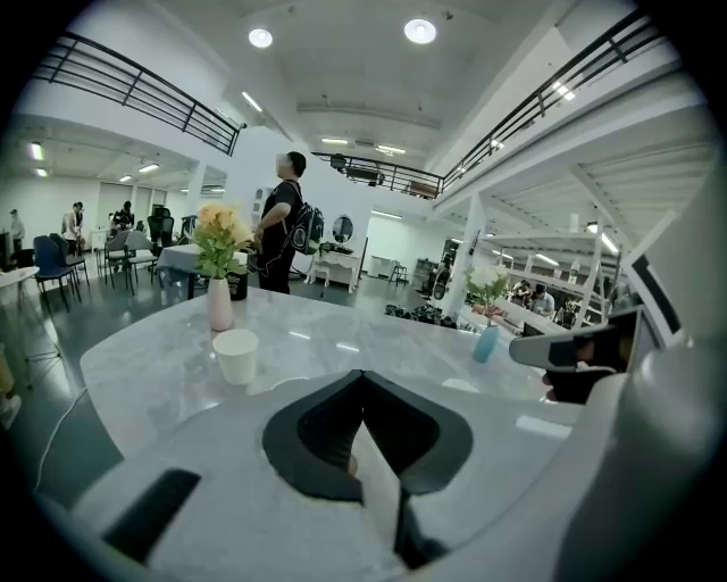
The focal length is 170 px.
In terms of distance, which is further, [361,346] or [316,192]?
[316,192]

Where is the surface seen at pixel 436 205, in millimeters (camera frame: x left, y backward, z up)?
(-2122, -4491, 2355)

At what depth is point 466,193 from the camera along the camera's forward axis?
2.839m

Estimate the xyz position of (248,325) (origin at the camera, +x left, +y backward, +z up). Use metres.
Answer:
(0.303, -0.397, -0.104)

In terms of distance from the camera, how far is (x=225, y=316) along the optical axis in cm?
33.7

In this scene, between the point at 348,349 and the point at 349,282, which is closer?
the point at 348,349

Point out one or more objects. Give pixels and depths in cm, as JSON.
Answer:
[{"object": "cream cup", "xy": [234, 354], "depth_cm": 20.6}]

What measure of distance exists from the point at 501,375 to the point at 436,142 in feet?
22.643

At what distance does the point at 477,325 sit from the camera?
2350 millimetres

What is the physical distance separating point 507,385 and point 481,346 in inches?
5.49

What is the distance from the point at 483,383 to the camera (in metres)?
0.351

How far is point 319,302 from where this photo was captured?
666mm

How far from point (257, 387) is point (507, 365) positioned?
699 millimetres

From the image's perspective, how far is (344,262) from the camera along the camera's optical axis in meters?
3.268

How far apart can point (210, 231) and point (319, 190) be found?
3607 mm

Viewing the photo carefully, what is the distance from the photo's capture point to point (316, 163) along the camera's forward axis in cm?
318.4

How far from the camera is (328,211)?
3387 millimetres
